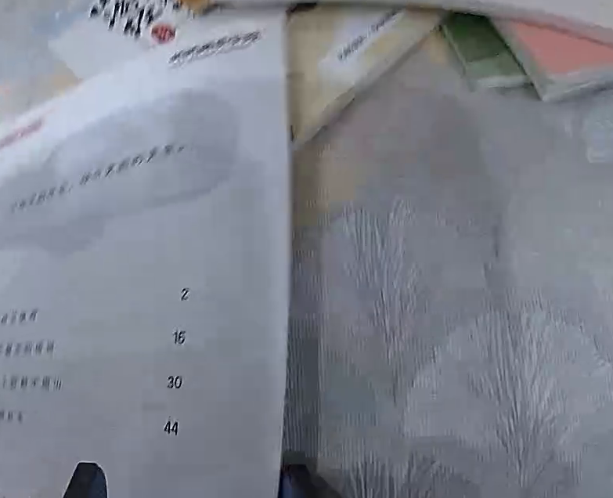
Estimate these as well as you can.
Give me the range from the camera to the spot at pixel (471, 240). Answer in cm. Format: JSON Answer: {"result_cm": 12.4}
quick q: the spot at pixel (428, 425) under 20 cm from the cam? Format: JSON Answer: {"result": true}
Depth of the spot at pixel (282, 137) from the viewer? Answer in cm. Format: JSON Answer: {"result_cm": 14.4}
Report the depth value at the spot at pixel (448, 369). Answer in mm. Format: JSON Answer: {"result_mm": 113}
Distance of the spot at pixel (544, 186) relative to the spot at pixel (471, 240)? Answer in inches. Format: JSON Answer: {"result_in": 1.1}
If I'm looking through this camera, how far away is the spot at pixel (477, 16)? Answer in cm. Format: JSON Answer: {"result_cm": 14.7}
